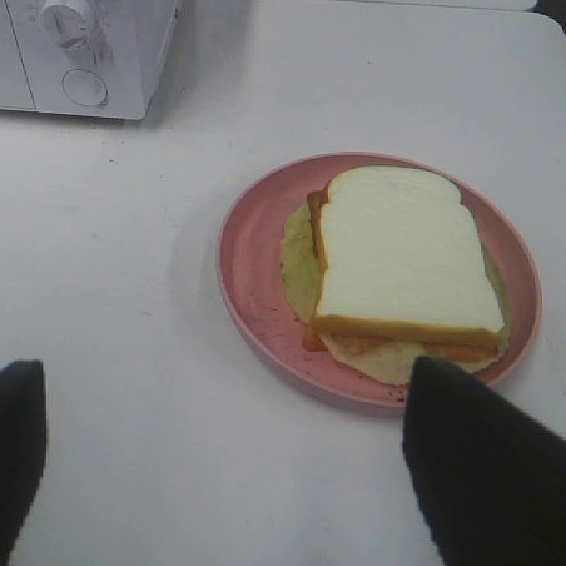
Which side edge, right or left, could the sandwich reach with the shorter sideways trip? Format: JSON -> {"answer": "right"}
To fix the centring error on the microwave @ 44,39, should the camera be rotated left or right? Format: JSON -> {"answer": "left"}
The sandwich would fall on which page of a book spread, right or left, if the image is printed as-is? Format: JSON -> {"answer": "right"}
